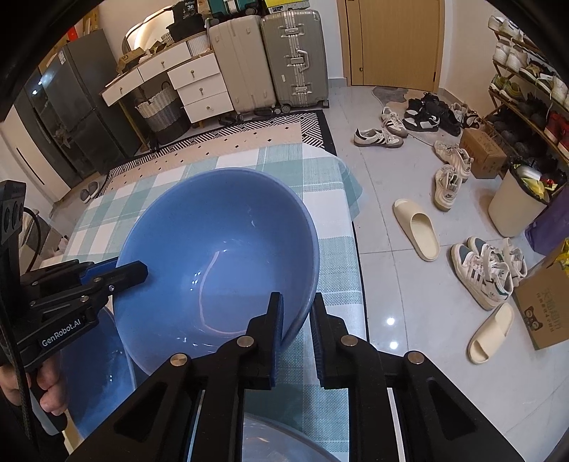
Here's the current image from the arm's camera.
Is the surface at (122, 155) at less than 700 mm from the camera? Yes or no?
no
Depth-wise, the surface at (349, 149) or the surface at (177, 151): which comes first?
surface at (349, 149)
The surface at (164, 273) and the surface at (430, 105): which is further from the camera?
surface at (430, 105)
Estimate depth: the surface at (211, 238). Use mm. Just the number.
213
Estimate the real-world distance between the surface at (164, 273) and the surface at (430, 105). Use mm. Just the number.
1772
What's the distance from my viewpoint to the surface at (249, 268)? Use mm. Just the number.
205
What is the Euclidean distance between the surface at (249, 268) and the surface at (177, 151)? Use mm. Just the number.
1653
